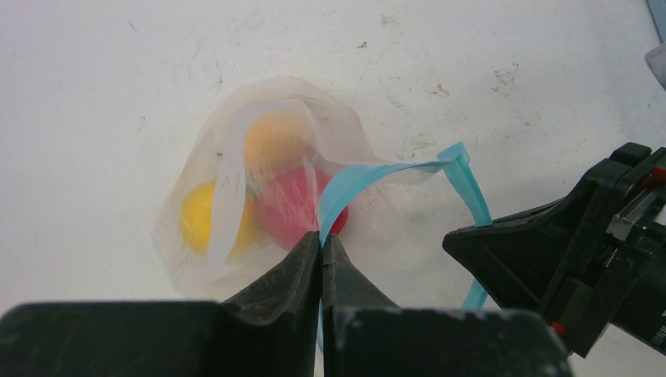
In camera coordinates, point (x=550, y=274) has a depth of 18.7 centimeters.
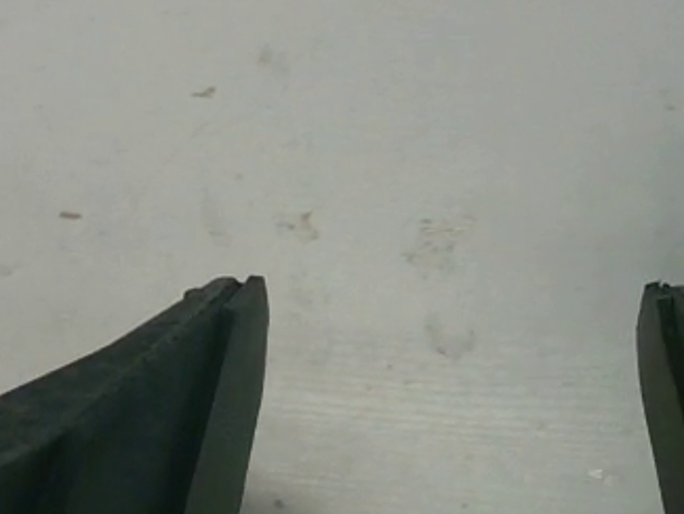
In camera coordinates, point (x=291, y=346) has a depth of 43.7 centimeters.
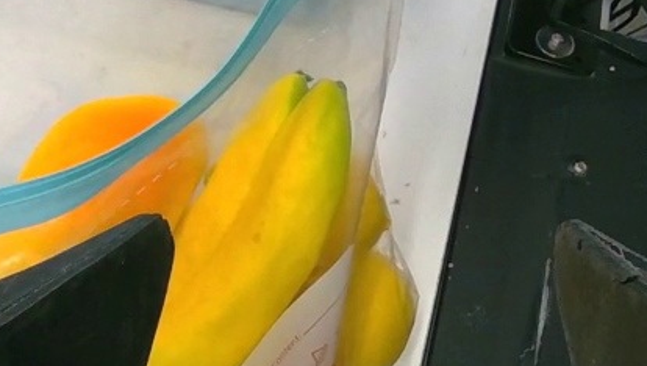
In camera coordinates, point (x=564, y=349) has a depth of 39.7 centimeters.
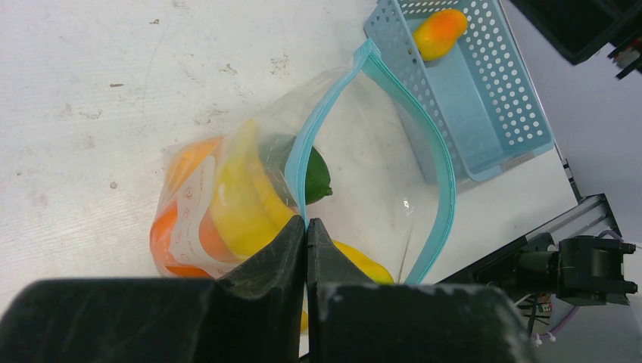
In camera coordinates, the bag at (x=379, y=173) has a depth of 46.0 centimeters.
